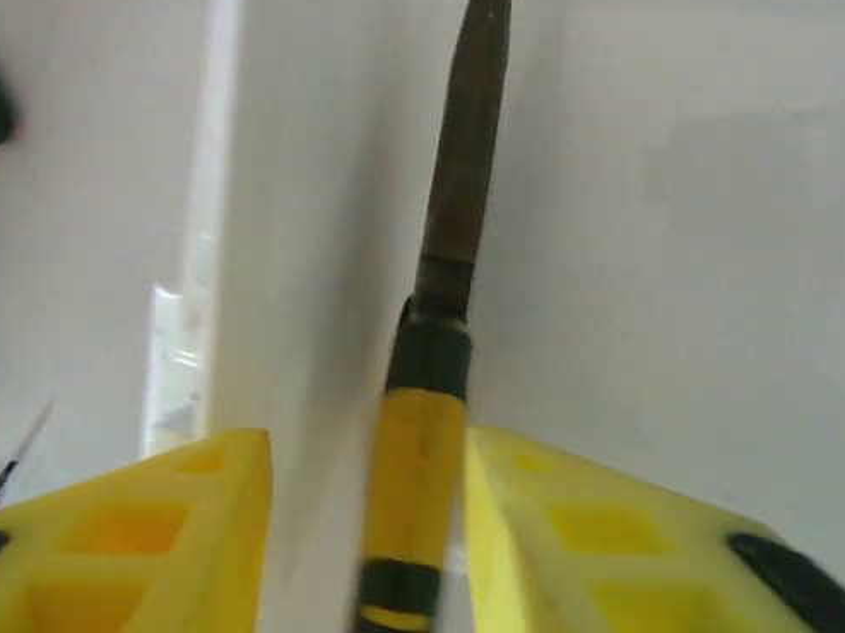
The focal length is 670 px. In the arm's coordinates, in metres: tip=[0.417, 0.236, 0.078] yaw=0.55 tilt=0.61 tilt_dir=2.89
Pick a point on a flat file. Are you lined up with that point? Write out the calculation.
Flat file: pixel (472, 120)
Going straight down, the gripper lands at: (384, 448)
Error right in the picture ≈ 0.008 m
Error up in the picture ≈ 0.051 m
Picture right, in the arm's axes = (cos(yaw), sin(yaw)) = (cos(0.55), sin(0.55)) = (0.853, 0.523)
Picture up, in the arm's axes = (-sin(yaw), cos(yaw)) = (-0.523, 0.853)
Move = error right × picture right + error up × picture up = 0.008 × (0.853, 0.523) + 0.051 × (-0.523, 0.853) = (-0.020, 0.048) m
Goal = tip + move = (0.417, 0.236) + (-0.020, 0.048) = (0.397, 0.284) m
Length of the move = √((-0.020)² + 0.048²) = 0.052 m
Lined up (within 0.02 m)? 0.052 ≥ 0.02, so no
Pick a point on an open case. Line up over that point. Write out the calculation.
Open case: pixel (224, 69)
Going straight down, the gripper lands at: (384, 448)
Error right in the picture ≈ -0.015 m
Error up in the picture ≈ 0.054 m
Picture right, in the arm's axes = (cos(yaw), sin(yaw)) = (cos(0.55), sin(0.55)) = (0.853, 0.523)
Picture up, in the arm's axes = (-sin(yaw), cos(yaw)) = (-0.523, 0.853)
Move = error right × picture right + error up × picture up = -0.015 × (0.853, 0.523) + 0.054 × (-0.523, 0.853) = (-0.041, 0.038) m
Goal = tip + move = (0.417, 0.236) + (-0.041, 0.038) = (0.376, 0.274) m
Length of the move = √((-0.041)² + 0.038²) = 0.056 m
Lined up before moving (within 0.02 m)? 0.056 ≥ 0.02, so no
